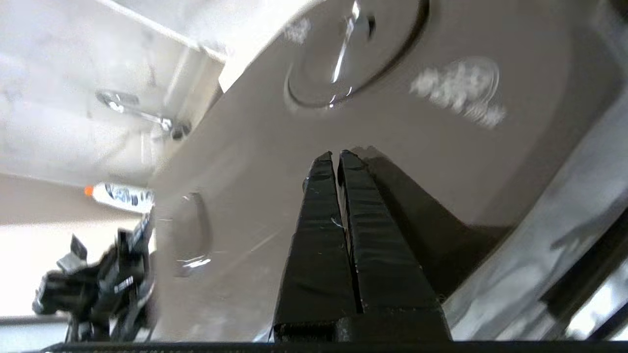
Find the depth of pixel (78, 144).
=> It's 125.7 centimeters away.
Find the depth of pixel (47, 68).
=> It's 107.0 centimeters away.
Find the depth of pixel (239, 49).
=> It's 63.1 centimeters away.
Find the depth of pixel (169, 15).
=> It's 55.6 centimeters away.
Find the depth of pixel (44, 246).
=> It's 111.6 centimeters away.
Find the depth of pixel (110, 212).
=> It's 133.8 centimeters away.
